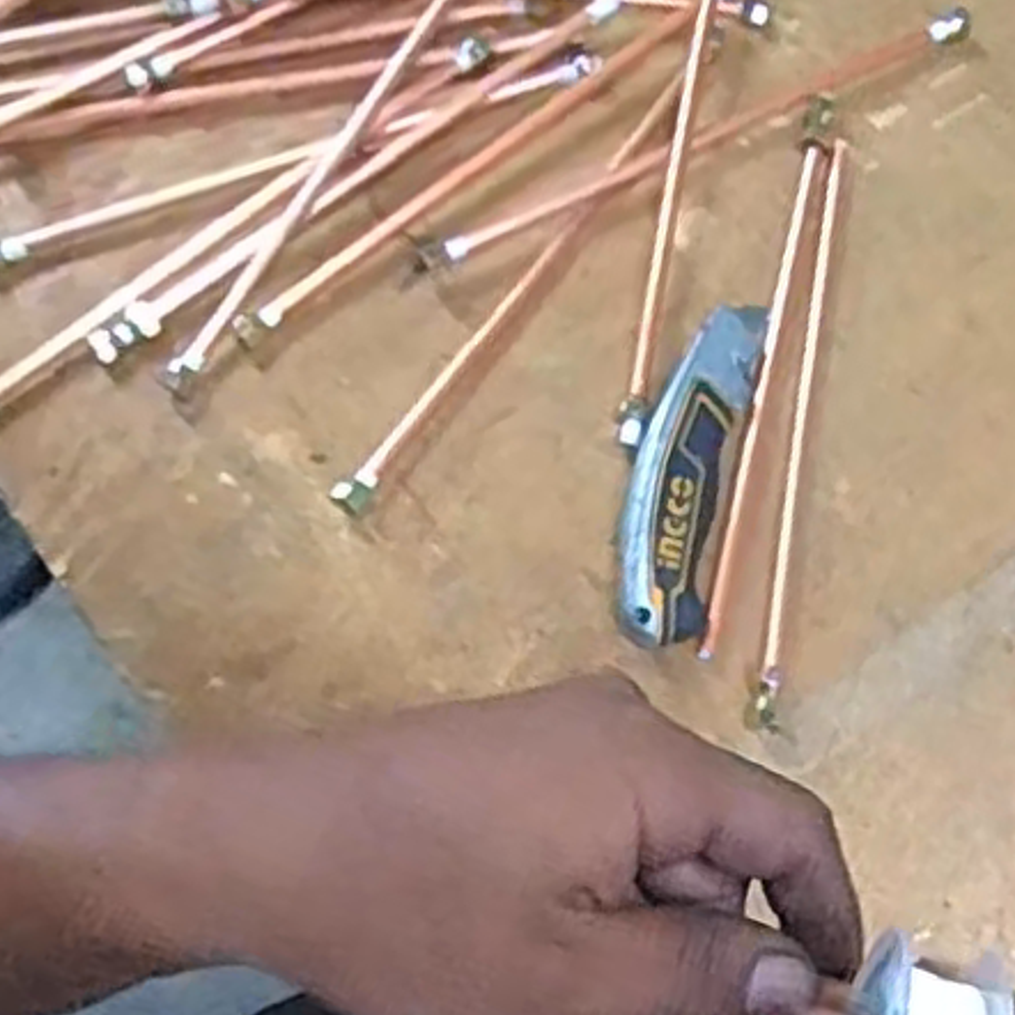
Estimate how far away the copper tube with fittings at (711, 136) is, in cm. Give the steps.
Opposite edges: (428, 268), (972, 21)
Real span across the line of sight ≈ 29.1 cm
Span in pixels = √((972 - 428)² + (268 - 21)²) = 597 px
Focal length ≈ 1340 px
Distance from the camera = focal length · real span / span in pixels = 1340 · 29.1 / 597 = 65.3 cm
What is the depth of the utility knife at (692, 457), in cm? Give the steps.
Opposite edges: (722, 307), (646, 647)
Real span across the line of sight ≈ 15.7 cm
Span in pixels = √((722 - 646)² + (647 - 307)²) = 348 px
Distance from the camera = focal length · real span / span in pixels = 1340 · 15.7 / 348 = 60.5 cm
